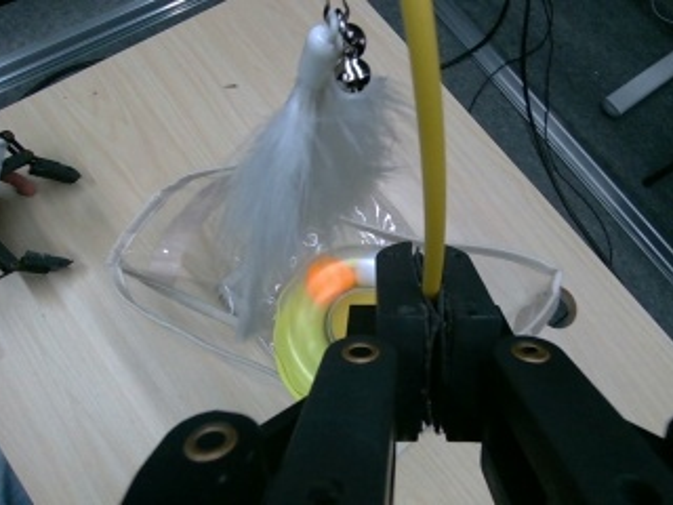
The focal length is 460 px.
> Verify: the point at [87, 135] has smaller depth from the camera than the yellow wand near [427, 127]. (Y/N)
N
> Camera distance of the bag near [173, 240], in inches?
16 in
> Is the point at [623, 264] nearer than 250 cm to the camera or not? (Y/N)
Y
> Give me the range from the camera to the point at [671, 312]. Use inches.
46 in
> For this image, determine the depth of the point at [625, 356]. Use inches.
19 in
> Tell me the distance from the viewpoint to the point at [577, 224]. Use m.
1.24 m
